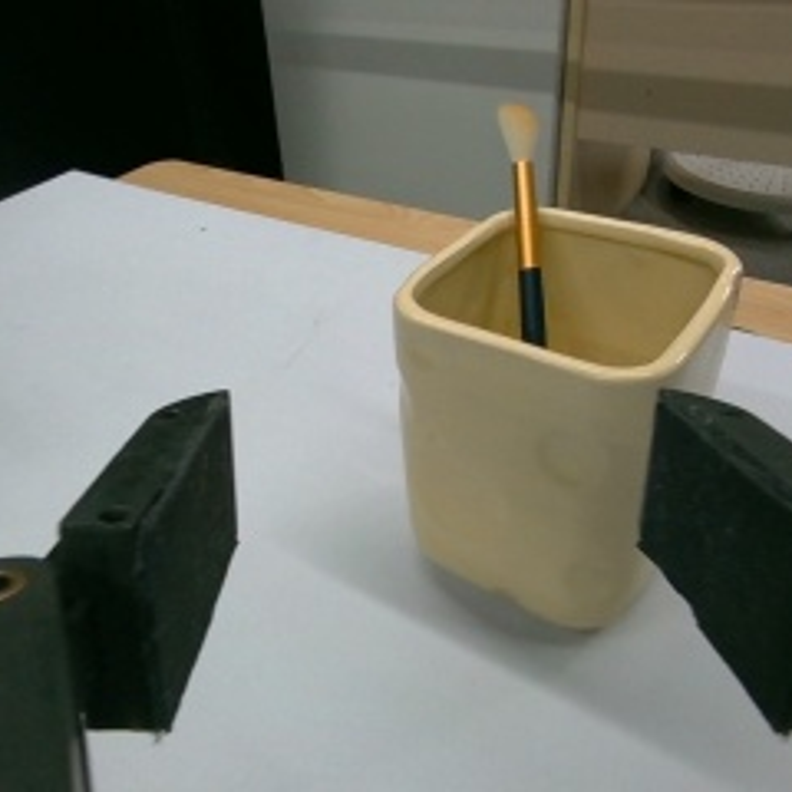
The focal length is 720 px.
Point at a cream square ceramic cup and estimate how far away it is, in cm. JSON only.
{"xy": [559, 473], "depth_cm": 18.6}
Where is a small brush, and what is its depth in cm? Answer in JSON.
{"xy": [523, 216], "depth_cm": 23.6}
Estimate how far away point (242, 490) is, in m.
0.299
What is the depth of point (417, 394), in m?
0.206
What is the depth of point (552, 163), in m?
1.447
